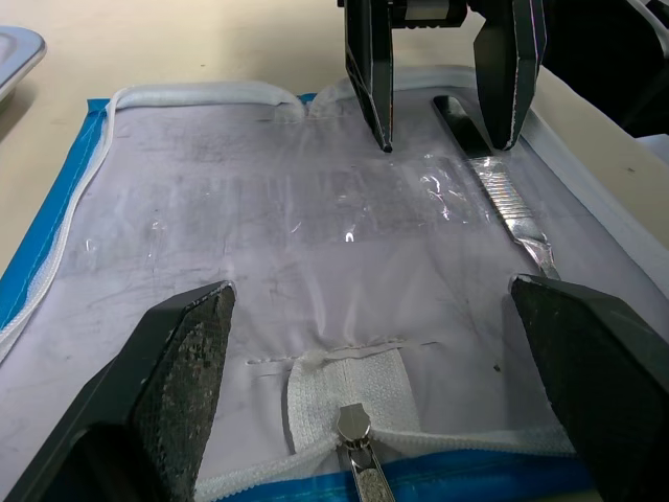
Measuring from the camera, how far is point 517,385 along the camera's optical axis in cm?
9.1

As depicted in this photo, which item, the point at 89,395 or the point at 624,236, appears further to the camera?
the point at 624,236

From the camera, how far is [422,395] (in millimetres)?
89

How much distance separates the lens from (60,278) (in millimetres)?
113

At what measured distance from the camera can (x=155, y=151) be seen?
15.4 centimetres

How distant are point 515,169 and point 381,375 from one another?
0.091 metres

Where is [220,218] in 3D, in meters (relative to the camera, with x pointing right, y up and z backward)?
(-0.035, 0.010, -0.128)

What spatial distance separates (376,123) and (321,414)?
10.0cm

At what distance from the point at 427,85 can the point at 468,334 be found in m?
0.127

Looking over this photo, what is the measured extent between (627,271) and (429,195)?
0.059 meters

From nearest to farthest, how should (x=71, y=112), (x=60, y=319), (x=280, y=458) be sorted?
(x=280, y=458) < (x=60, y=319) < (x=71, y=112)

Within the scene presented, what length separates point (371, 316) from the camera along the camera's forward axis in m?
0.103

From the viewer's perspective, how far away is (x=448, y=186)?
136 mm

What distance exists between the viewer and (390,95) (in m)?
0.143

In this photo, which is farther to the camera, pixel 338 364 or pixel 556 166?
pixel 556 166

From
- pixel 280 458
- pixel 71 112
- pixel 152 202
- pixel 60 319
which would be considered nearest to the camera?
pixel 280 458

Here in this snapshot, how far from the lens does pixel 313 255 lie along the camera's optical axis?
0.117 metres

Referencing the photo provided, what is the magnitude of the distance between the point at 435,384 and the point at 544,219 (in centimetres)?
6.6

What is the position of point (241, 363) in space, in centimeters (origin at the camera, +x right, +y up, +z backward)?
(-2.1, -2.6, -9.6)

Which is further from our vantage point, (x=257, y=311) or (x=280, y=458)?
(x=257, y=311)

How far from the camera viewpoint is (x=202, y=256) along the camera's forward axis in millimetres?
117

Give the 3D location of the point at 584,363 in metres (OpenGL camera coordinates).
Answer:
(0.043, -0.019, -0.071)

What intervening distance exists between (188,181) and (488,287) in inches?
3.99
